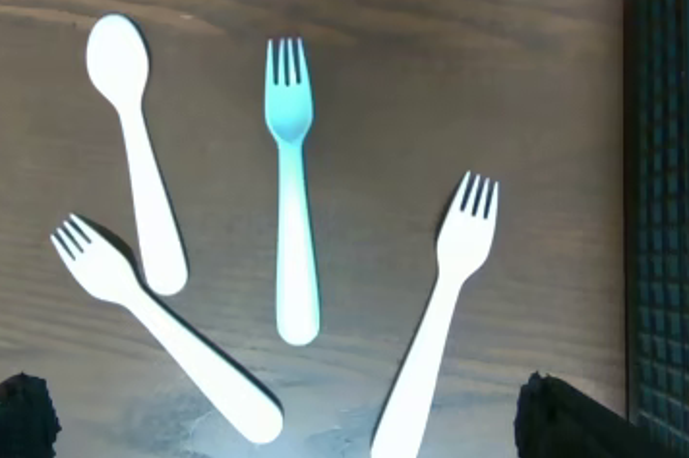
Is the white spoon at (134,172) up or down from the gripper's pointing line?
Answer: down
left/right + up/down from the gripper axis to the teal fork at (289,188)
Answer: 0.6 centimetres right, 7.6 centimetres down
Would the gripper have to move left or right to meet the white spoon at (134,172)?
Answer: left
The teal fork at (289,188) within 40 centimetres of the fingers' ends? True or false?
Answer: true
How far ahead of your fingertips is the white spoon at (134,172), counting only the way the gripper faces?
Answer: 24.2 centimetres
